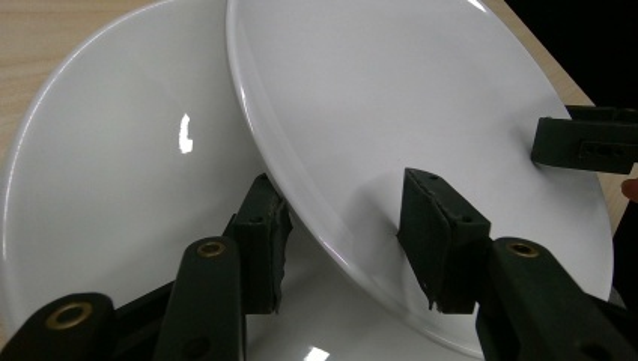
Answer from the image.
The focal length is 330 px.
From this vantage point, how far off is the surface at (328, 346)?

Looking through the camera, the surface at (328, 346) is about 4.5 inches away.

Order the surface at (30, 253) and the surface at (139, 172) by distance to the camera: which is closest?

The surface at (30, 253) and the surface at (139, 172) differ in depth, and the closer of them is the surface at (30, 253).

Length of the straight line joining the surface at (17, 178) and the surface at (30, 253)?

The surface at (17, 178) and the surface at (30, 253) sit about 0.8 inches from each other.

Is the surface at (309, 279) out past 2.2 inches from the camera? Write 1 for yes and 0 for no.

1

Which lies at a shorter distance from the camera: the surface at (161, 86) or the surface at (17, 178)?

Comparing the surface at (161, 86) and the surface at (17, 178), the smaller distance from the camera belongs to the surface at (17, 178).

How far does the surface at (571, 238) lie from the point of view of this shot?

From where the picture was taken, the surface at (571, 238) is about 6.3 inches away.

